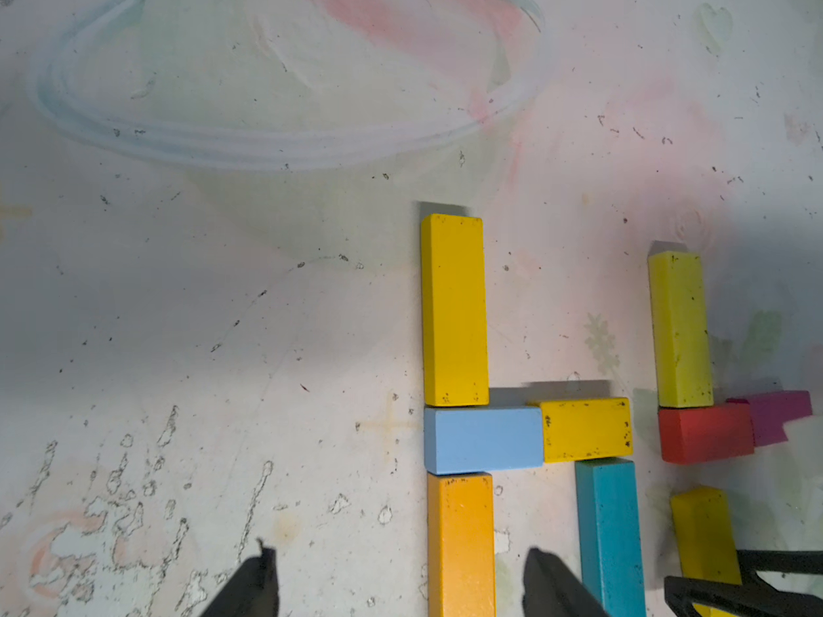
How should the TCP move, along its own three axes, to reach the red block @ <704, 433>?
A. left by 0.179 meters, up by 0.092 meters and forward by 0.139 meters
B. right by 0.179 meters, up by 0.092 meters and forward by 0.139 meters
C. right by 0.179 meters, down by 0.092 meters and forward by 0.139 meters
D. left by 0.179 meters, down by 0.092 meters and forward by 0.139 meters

C

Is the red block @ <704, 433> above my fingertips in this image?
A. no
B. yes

B

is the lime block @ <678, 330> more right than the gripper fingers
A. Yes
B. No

A

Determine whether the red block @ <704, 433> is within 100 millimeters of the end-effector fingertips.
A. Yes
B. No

B

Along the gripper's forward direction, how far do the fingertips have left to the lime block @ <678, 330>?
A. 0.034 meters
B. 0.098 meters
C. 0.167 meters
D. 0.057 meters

C

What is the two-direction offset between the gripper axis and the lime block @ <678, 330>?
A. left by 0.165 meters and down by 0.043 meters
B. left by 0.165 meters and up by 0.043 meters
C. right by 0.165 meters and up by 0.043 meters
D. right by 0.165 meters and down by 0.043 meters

D

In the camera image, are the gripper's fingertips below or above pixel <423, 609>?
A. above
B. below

A

